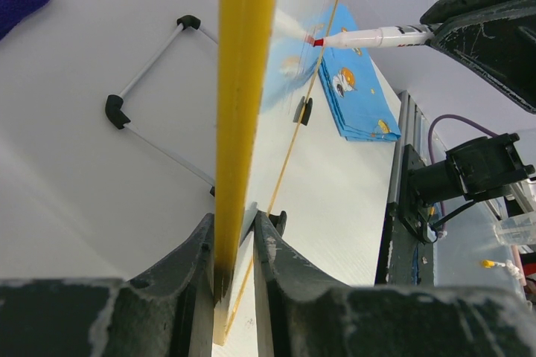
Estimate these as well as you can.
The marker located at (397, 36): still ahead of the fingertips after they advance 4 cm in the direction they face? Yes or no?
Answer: yes
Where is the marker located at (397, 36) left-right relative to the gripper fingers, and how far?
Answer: right 8.3 cm
